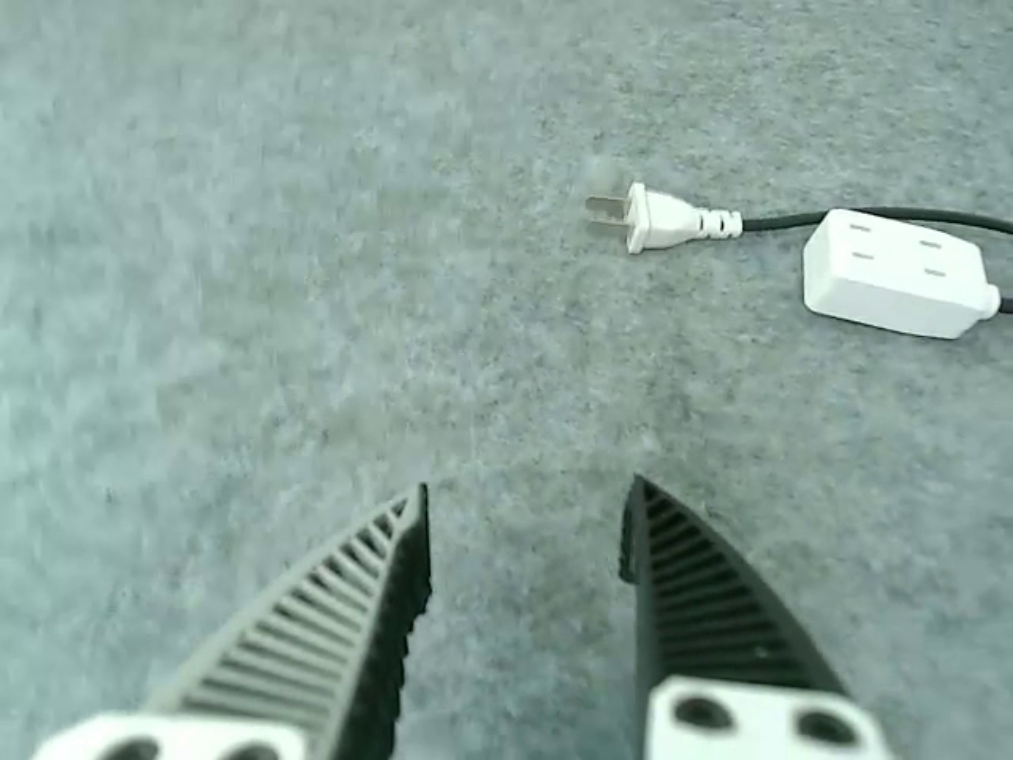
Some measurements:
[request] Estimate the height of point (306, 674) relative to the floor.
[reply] 9.1 centimeters
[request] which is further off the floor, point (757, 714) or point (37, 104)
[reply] Point (757, 714)
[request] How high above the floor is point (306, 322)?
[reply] 0.0 centimeters
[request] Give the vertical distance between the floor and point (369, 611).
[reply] 8.4 centimeters
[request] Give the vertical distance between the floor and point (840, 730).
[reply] 9.7 centimeters
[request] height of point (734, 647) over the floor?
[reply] 8.7 centimeters
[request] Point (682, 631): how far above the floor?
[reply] 8.5 centimeters
